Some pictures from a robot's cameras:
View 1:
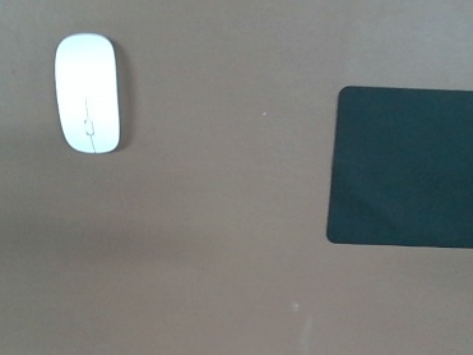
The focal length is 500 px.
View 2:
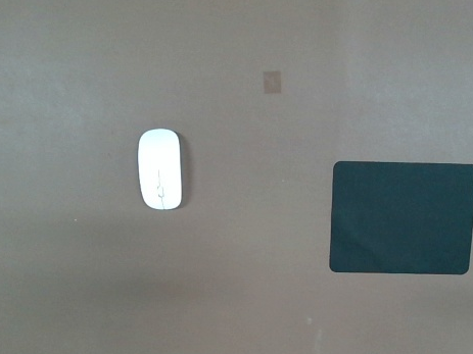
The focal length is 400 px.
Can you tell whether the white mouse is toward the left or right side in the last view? left
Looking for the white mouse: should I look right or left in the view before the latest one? left
